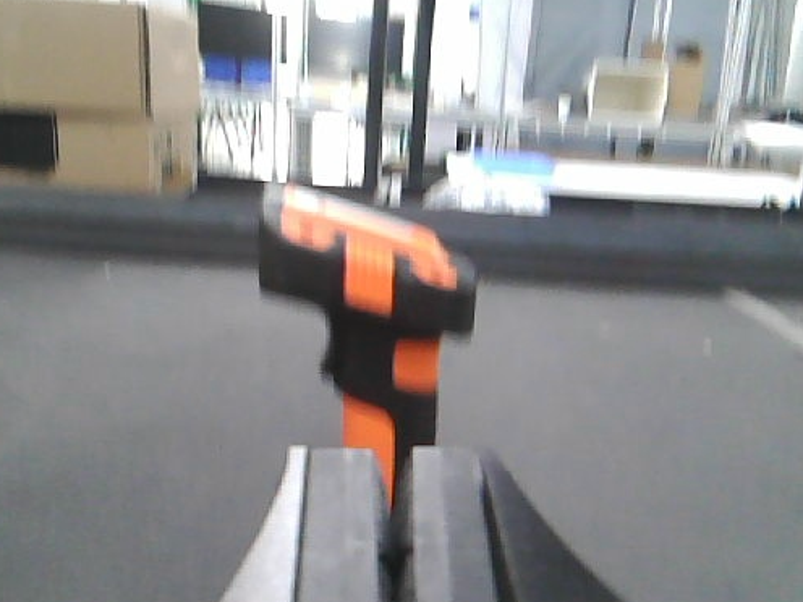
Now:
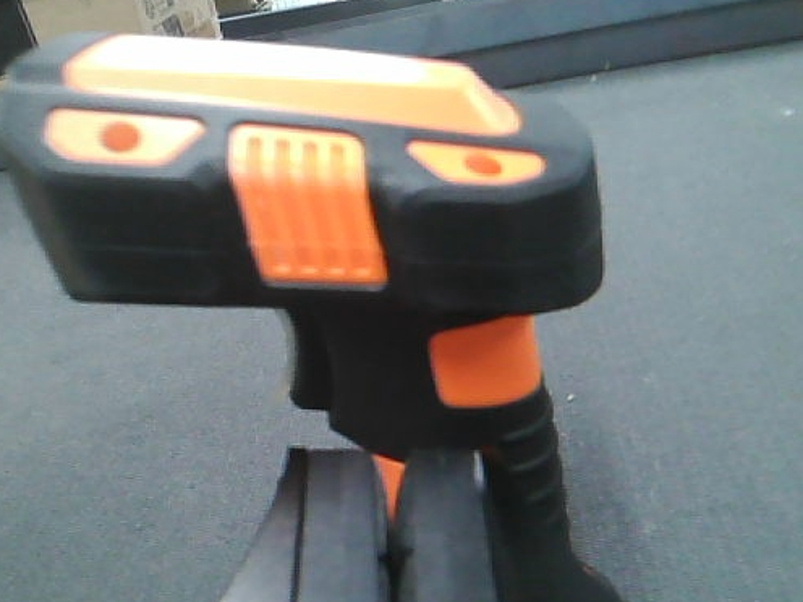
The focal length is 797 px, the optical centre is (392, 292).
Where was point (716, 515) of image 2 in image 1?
hidden
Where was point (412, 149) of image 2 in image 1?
[408, 267]
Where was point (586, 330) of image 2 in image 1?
[451, 427]
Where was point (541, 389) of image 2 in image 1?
[434, 394]
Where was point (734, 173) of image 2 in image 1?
[561, 359]
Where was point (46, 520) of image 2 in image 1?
[74, 473]
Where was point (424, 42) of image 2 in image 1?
hidden
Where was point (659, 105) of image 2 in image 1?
[523, 308]
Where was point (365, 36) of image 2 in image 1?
hidden
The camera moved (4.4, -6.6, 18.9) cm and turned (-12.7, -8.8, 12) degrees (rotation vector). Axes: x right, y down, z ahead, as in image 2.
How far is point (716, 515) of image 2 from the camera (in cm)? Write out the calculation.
Same point in image 1: hidden, so can't triangulate
Depth by eye ≈ 26.4 cm
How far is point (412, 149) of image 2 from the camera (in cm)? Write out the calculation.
Same point in image 1: (408, 267)
Lens distortion: small
Corrected for the turn = (408, 267) rotated by (12.7, 8.8, -12) degrees = (509, 69)
Shift in x = 509 - 412 = 97 px
Pixels from centre = 509 - 392 = 117 px
Depth = (focal length * move right - pixels from centre * move ahead) / shift = (797 * 4.4 - 117 * 18.9) / 97 = (3506.8 - 2211.3) / 97 = 1295.5 / 97 = 13.4 cm
